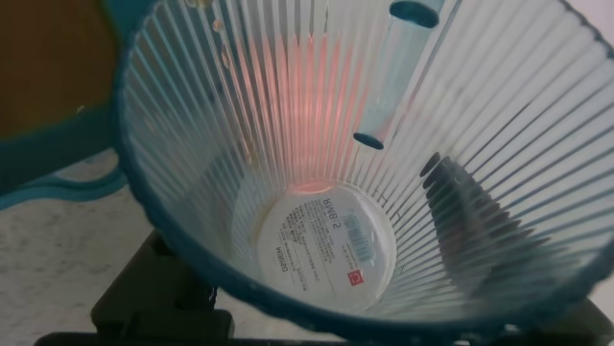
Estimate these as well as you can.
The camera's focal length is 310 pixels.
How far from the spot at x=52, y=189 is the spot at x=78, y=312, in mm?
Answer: about 124 mm
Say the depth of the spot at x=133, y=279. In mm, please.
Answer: about 73 mm
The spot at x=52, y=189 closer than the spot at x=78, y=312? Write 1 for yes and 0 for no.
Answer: 1
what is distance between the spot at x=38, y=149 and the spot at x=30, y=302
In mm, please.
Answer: about 98 mm
